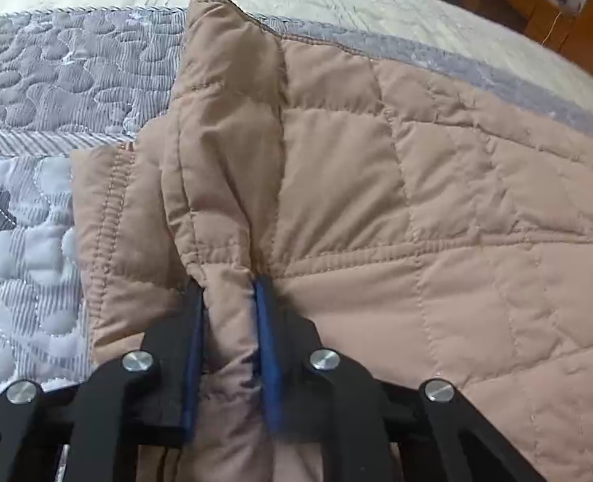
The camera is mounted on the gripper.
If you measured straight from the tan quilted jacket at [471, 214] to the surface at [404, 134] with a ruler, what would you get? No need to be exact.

Around 5 cm.

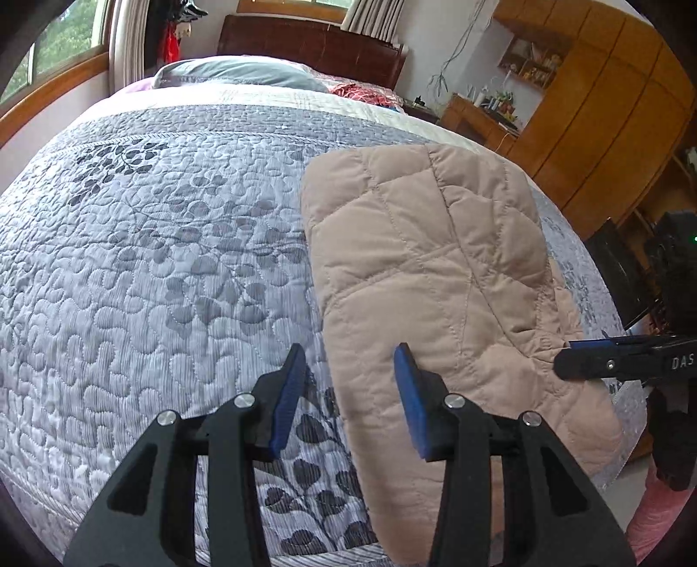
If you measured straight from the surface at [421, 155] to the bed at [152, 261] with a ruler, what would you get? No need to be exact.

Around 24 cm.

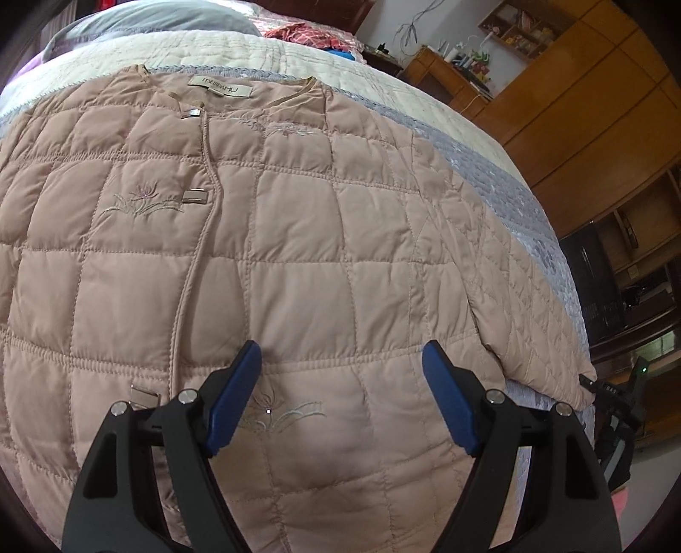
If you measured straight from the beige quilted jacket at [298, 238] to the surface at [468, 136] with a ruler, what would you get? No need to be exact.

Around 49 cm.

